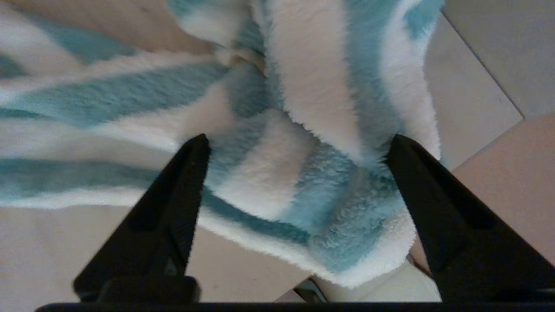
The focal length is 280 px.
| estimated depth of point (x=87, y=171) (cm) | 16.8 |
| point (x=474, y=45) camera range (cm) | 19.1 |
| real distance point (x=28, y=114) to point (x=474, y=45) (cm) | 30.3 |
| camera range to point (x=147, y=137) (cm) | 16.0 |
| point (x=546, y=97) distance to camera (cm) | 17.4 |
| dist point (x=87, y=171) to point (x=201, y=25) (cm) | 11.2 |
